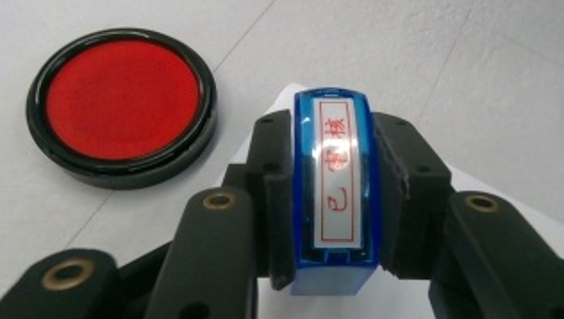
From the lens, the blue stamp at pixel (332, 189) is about 3.3 inches away.
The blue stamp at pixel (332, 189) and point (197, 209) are 1.1 inches apart.
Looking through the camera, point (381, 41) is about 7.7 inches away.
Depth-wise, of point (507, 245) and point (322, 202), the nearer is point (507, 245).
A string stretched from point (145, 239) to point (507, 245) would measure 4.7 inches.
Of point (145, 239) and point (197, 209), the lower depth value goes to point (197, 209).
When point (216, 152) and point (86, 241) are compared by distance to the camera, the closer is point (86, 241).
